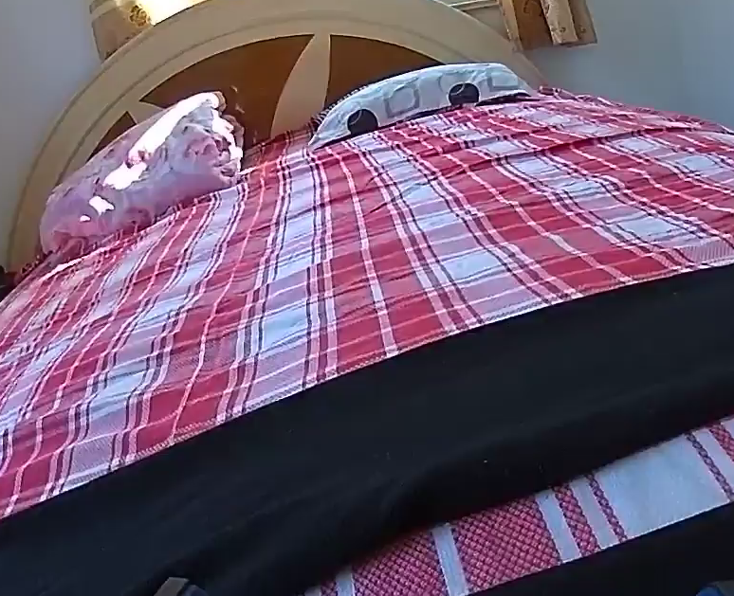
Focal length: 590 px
From the look of it, pixel (26, 256) is 1.80 meters from the camera.
Pixel (508, 60) is farther from the camera than pixel (191, 192) by 0.46 meters.
From the look of it, pixel (39, 360) is 0.66 meters from the camera.
Of pixel (327, 520) and pixel (641, 52), the camera is farther from pixel (641, 52).
Pixel (701, 130) appears at a camera distance of 0.84 meters.
Measured point to point, pixel (508, 60) and pixel (641, 52) are 0.54 meters apart.
